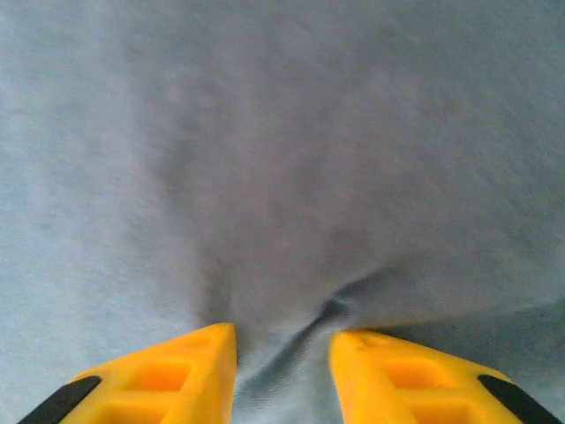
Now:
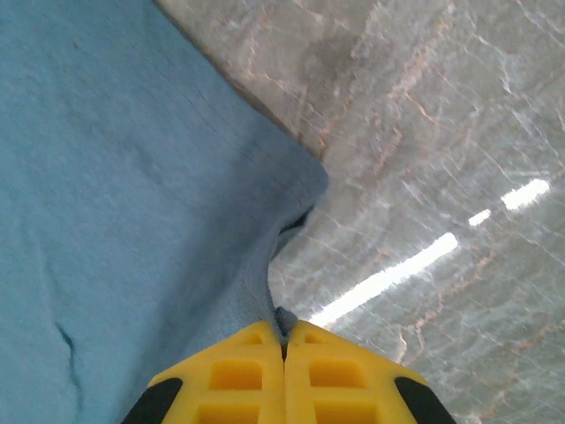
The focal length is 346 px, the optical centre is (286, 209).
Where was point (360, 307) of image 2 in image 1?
out of view
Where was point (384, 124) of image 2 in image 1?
out of view
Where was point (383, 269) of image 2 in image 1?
out of view
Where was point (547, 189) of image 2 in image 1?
out of view
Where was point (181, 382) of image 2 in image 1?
on the gripper
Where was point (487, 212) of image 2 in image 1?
out of view
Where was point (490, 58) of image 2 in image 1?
out of view
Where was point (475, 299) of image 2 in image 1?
out of view
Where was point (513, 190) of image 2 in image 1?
out of view
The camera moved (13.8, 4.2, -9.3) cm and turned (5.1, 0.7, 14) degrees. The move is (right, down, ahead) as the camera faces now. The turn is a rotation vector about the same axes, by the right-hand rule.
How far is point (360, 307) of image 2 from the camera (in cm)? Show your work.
Match in image 1: out of view, so can't triangulate
Depth: about 17.3 cm
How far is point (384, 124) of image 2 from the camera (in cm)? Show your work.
Match in image 1: out of view, so can't triangulate
Depth: about 13.9 cm
